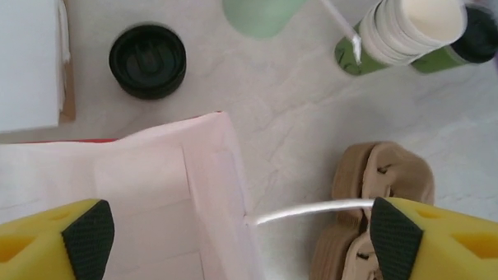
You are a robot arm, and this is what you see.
What forward advance puts the fingertips level with the stacked cups seen at x=408, y=19 in inches? Answer: Roughly 11.0 in.
How far laterally do the gripper fingers have to travel to be aligned with the stacked cups seen at x=408, y=19 in inches? Answer: Right 7.2 in.
